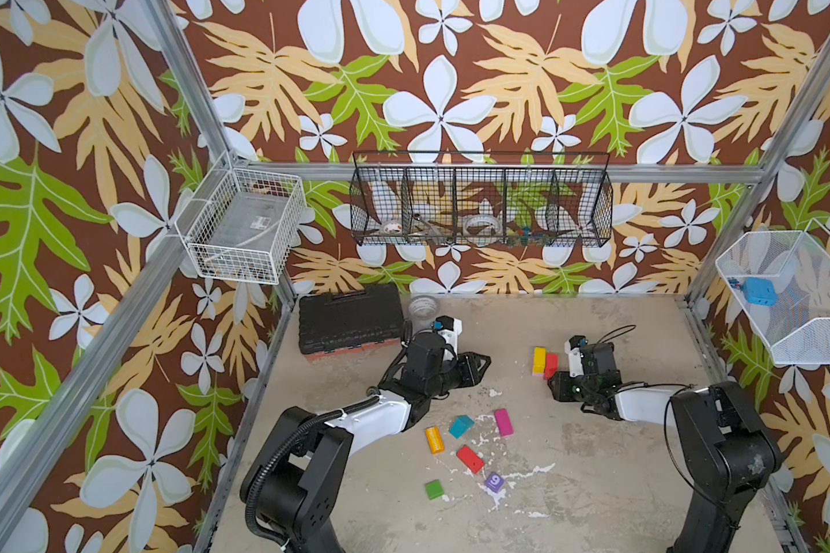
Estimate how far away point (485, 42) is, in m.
0.764
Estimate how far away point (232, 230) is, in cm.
86.6
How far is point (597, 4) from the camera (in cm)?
72.3
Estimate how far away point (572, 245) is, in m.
1.118
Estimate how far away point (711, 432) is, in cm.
53.0
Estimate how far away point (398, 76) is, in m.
0.804
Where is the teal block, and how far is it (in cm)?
(462, 423), 95.2 cm
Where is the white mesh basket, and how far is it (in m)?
(828, 307), 0.788 m
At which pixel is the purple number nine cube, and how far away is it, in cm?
(495, 482), 87.6 cm
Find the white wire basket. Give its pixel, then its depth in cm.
(240, 224), 87.3 cm
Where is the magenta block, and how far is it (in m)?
(506, 428), 0.963 m
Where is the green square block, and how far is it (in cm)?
(434, 488), 88.5 cm
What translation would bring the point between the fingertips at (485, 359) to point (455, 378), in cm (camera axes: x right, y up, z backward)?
-6.1, -3.1, 10.0
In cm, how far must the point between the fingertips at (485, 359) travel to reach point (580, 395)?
21.4
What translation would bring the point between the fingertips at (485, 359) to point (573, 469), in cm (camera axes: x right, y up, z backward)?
18.9, -23.5, 0.2
